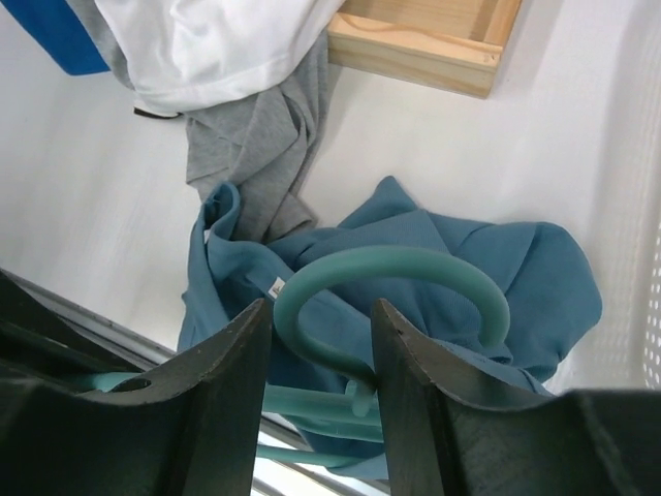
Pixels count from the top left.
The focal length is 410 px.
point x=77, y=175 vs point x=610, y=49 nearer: point x=610, y=49
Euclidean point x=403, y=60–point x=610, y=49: 6.4 inches
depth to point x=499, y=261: 11.9 inches
